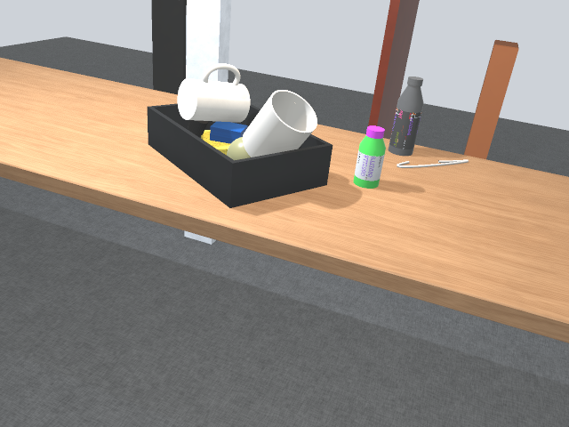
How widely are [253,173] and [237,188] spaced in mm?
34

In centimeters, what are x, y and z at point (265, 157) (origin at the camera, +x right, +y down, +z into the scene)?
(-2.9, -8.6, 79.8)

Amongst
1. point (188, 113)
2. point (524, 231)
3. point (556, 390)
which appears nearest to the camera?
point (524, 231)

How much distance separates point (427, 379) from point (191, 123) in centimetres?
126.8

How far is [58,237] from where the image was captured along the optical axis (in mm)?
2335

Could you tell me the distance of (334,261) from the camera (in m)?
0.707

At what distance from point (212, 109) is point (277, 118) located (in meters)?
0.188

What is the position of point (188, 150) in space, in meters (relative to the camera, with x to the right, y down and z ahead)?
(-0.162, -0.105, 0.872)

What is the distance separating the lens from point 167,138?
926mm

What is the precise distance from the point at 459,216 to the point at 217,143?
44.6 centimetres

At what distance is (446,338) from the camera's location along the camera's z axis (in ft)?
6.461

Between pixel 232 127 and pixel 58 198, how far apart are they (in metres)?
1.996

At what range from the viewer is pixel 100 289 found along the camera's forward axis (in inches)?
79.90

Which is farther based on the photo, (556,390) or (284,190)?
(556,390)

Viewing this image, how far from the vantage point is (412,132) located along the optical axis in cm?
106.3

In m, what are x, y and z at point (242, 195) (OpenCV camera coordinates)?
(-0.065, -0.028, 0.802)

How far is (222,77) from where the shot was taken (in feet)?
6.839

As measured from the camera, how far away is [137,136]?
1.035m

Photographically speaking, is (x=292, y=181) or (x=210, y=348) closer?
(x=292, y=181)

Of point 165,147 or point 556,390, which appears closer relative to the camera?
point 165,147

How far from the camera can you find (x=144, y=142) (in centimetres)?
100.8

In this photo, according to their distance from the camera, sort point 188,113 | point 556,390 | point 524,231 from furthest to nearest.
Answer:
point 556,390 → point 188,113 → point 524,231

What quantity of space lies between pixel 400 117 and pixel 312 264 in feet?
1.540
